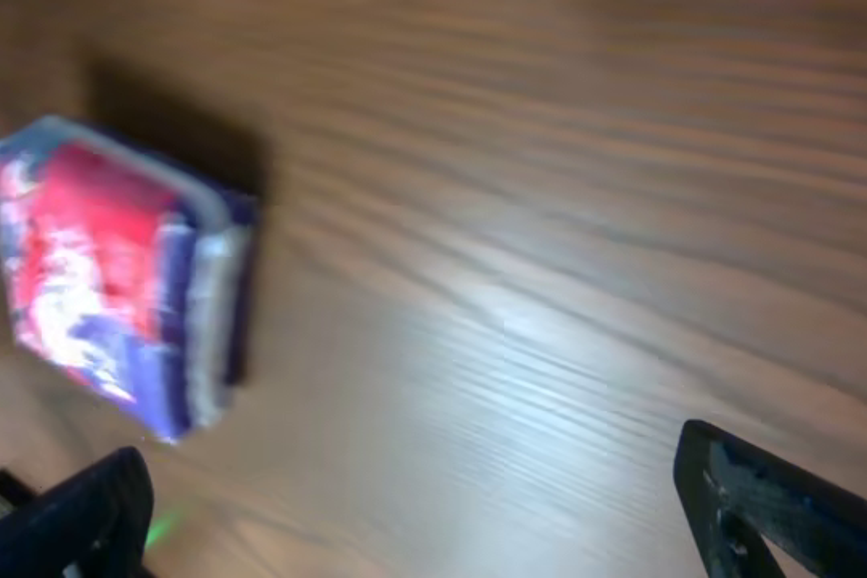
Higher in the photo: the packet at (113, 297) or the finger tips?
The packet at (113, 297)
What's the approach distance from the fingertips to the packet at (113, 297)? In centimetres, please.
12.7
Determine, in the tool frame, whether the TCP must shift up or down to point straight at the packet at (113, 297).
down
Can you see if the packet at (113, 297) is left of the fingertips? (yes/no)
Yes
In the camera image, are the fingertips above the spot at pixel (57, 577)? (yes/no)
Yes
